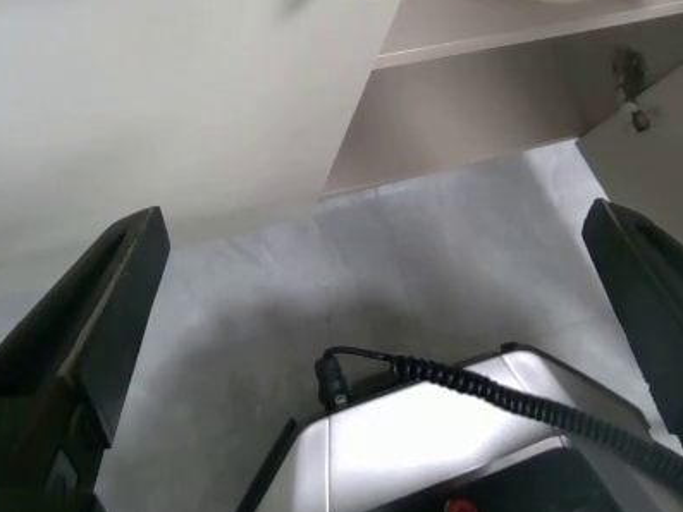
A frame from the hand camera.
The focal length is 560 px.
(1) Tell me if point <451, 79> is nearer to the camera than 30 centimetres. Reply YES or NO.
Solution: NO
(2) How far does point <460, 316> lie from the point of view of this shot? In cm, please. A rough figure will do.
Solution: Looks like 75 centimetres.
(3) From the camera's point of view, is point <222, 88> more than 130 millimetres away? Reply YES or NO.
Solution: YES
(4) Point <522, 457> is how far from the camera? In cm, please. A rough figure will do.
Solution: 50 centimetres, roughly.
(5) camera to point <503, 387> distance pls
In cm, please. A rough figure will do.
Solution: That's 51 centimetres.
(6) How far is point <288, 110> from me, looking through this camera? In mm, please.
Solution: The camera is 304 millimetres from point <288, 110>.
